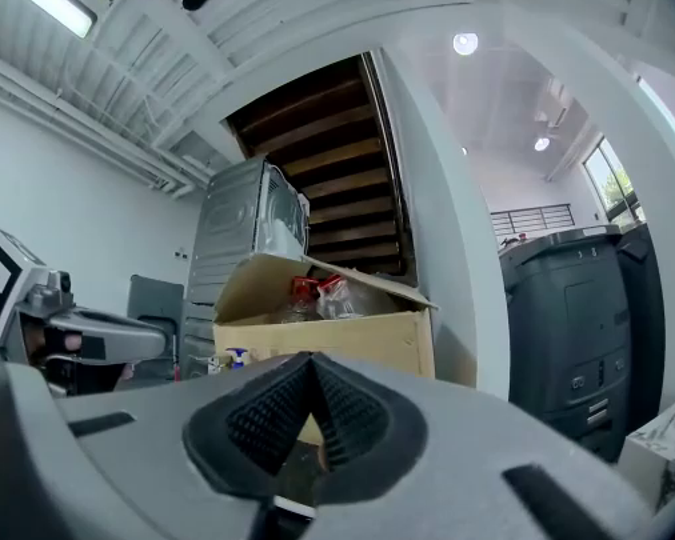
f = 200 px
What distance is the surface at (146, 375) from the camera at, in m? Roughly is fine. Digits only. 1.4
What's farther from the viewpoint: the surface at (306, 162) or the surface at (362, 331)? surface at (306, 162)
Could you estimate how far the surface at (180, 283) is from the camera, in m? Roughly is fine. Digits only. 2.1
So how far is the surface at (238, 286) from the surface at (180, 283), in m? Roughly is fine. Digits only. 2.3
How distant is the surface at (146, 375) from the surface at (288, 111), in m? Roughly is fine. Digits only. 2.8
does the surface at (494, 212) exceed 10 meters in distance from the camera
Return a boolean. False
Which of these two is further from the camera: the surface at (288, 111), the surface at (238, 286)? surface at (288, 111)
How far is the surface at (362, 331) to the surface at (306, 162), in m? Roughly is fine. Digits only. 1.8
